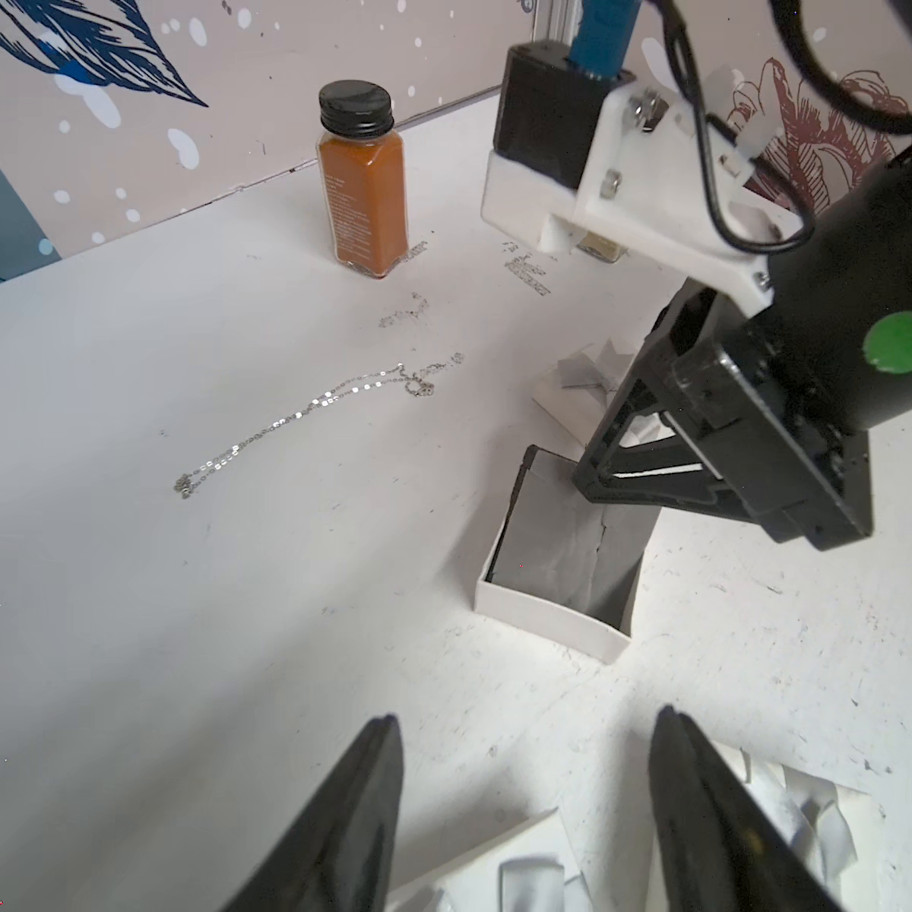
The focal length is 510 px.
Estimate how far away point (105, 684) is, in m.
0.213
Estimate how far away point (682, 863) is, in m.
0.082
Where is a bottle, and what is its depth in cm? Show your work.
Location: (359, 150)
Edge pixels: (323, 181), (403, 176)
Span in pixels = √((403 − 323)² + (181 − 176)²) = 80 px
Physical span ≈ 5.1 cm
Depth = focal length × physical span ÷ span in pixels = 510 × 5.1 ÷ 80 = 32.5 cm
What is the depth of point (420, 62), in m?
0.533
